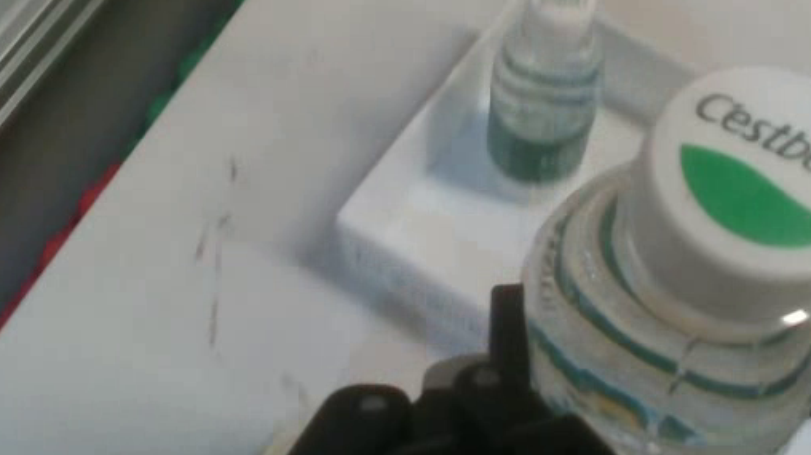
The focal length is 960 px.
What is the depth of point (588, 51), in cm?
48.4
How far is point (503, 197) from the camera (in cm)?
61.4
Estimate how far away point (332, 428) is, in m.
0.12
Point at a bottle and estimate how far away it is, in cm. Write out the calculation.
Pixel: (546, 75)
Edge pixels: (494, 73), (599, 84)
Size in pixels = √((599 - 494)² + (84 - 73)²) = 106 px
Physical size ≈ 5.6 cm
Distance = focal length × physical size / size in pixels = 960 × 5.6 / 106 = 50.7 cm
